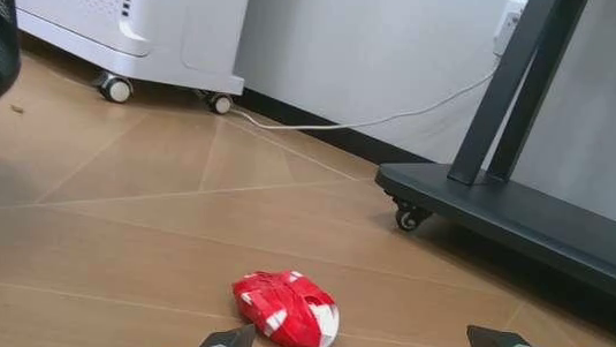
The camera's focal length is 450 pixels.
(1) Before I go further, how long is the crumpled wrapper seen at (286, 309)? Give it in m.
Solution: About 0.084 meters.
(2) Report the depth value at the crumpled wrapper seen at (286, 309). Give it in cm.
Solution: About 32.2 centimeters.
